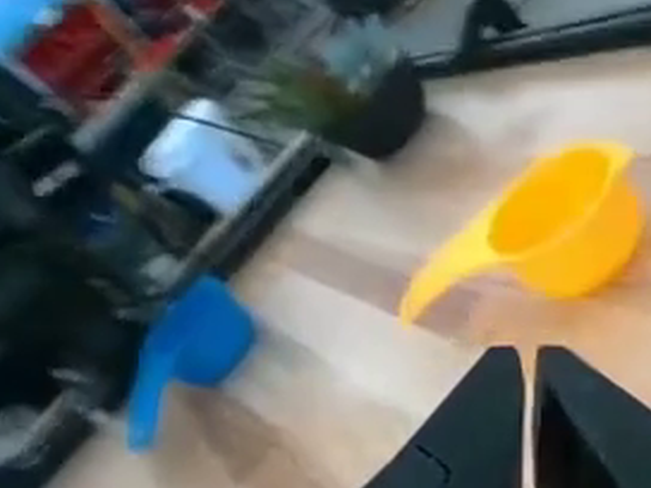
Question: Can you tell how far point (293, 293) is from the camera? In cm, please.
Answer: I'd estimate 61.2 centimeters.

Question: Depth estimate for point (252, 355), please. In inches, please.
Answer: Looks like 22.9 inches.

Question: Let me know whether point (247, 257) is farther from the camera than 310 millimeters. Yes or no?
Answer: Yes.

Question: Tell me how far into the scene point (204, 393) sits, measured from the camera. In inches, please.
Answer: I'd estimate 23.6 inches.

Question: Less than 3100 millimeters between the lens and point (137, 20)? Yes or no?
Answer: No.

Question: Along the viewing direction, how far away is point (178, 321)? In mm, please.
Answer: Roughly 612 millimeters.

